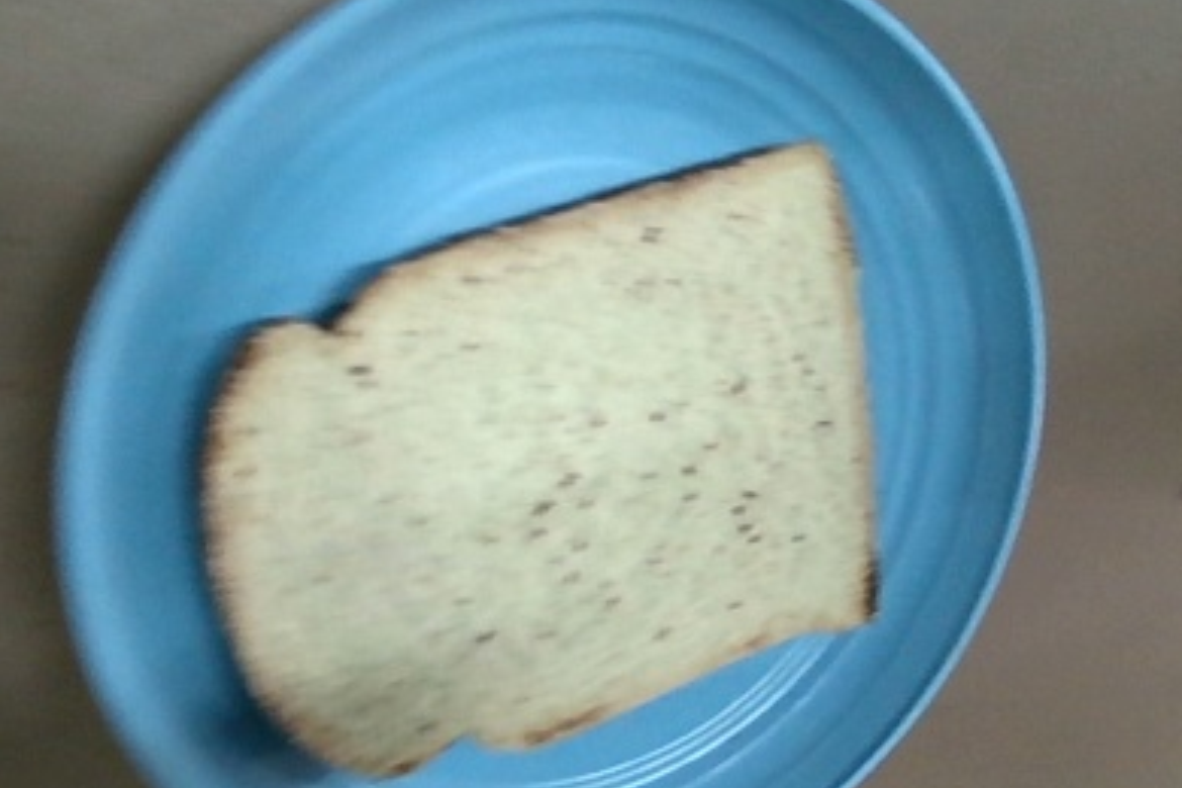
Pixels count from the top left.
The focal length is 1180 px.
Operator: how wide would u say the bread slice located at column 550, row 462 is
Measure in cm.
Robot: 13.9
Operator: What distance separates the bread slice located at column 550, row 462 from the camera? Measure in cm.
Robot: 22.5
